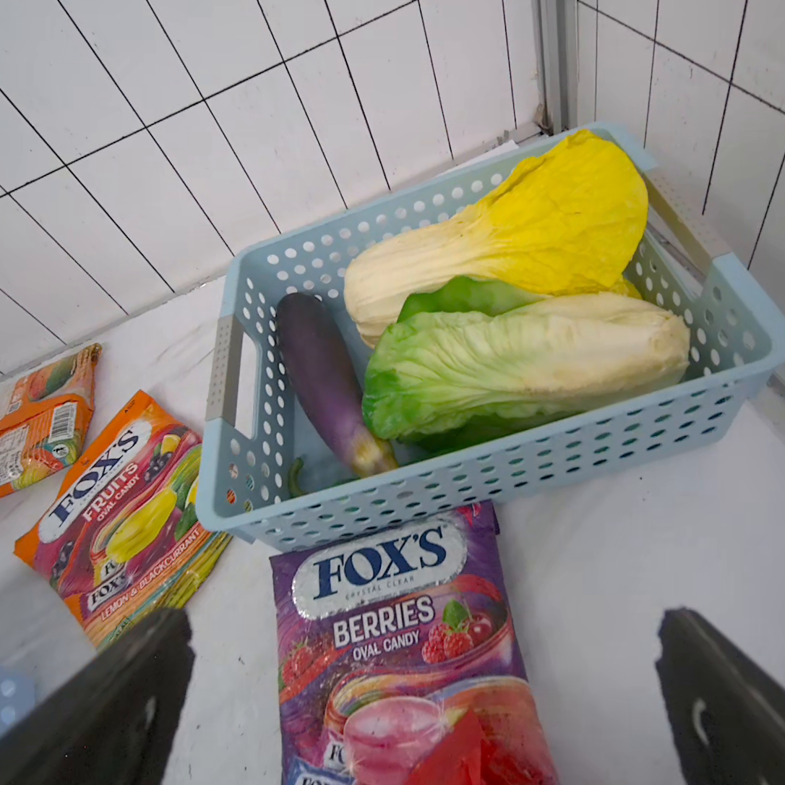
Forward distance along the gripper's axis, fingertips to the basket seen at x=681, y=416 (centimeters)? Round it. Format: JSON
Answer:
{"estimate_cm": 14}
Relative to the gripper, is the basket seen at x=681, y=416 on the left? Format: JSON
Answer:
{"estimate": false}
